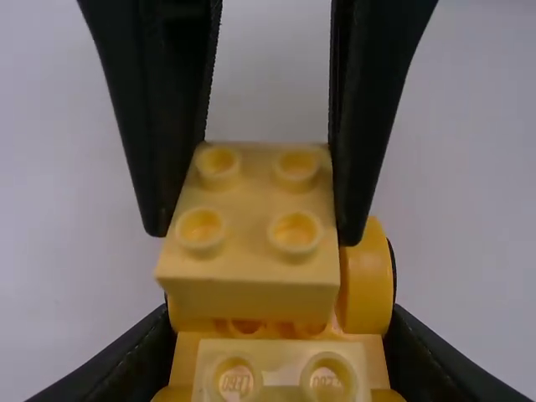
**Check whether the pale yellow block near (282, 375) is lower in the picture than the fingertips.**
yes

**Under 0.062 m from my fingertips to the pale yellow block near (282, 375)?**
yes

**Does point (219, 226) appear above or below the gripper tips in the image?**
above

